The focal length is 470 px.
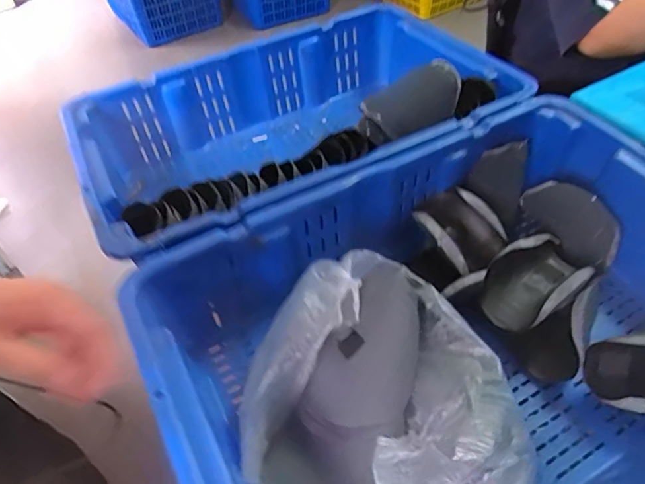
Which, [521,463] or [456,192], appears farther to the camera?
[456,192]

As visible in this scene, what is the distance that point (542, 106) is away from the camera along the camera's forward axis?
28.05 inches

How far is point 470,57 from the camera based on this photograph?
2.770 ft

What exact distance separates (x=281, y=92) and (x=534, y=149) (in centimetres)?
51.7

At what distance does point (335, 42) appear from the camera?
1.01m

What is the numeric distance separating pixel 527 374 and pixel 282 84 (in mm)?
718

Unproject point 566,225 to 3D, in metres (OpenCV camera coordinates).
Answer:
(0.359, -0.025, 0.706)

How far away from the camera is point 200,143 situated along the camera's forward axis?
3.190 feet

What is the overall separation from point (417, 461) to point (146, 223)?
41.6cm

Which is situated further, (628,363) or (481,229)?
(481,229)

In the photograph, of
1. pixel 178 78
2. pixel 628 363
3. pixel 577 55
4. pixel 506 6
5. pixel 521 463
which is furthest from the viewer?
pixel 506 6

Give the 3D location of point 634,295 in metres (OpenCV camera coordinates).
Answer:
(0.452, 0.077, 0.696)

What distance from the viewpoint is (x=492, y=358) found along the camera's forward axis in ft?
1.60

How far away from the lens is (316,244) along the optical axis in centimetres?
64.3

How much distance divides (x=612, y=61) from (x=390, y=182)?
63.7cm

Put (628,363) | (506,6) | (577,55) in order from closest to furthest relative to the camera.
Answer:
(628,363), (577,55), (506,6)

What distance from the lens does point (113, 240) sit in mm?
572

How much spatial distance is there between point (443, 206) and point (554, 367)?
0.25 m

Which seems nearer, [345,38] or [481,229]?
[481,229]

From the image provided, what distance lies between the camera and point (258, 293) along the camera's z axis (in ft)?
2.06

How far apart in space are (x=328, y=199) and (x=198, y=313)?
22.6 centimetres

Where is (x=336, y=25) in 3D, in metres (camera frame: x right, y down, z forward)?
(0.028, -0.457, 1.004)

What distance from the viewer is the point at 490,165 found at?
2.357ft
